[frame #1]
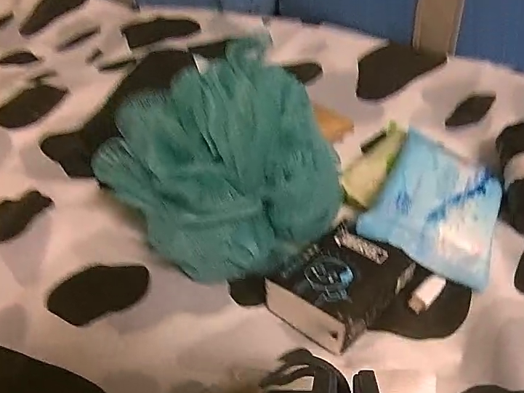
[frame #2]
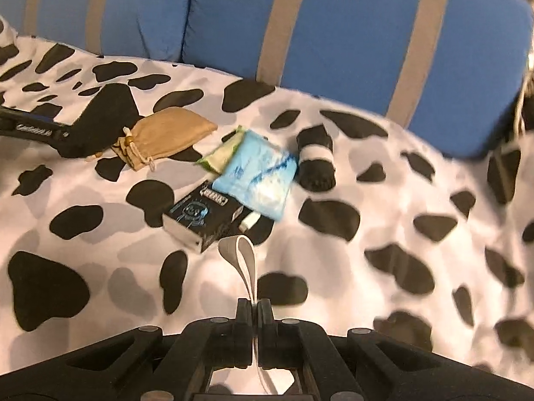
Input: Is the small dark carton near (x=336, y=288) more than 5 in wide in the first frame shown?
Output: No.
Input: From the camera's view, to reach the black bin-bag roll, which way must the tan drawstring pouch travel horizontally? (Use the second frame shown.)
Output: right
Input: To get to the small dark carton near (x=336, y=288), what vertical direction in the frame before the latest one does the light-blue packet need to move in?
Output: down
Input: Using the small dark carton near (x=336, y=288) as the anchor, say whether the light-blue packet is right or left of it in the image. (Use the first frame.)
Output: right
